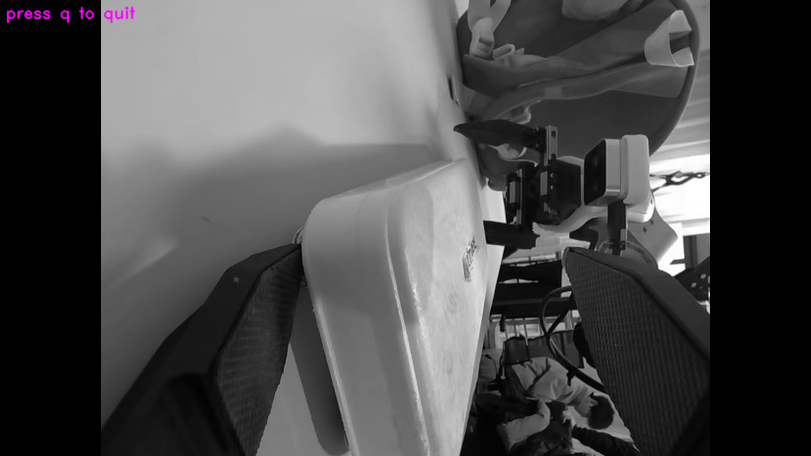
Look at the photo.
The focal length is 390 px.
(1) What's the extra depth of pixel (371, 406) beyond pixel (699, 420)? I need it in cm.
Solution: 3.5 cm
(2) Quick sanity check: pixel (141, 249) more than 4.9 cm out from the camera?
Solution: Yep
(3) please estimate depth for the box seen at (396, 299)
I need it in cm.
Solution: 8.4 cm
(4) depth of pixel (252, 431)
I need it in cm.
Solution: 6.7 cm
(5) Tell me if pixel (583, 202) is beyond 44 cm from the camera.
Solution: Nope
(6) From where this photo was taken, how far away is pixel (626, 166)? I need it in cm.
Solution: 23.4 cm
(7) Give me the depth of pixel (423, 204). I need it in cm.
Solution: 10.6 cm
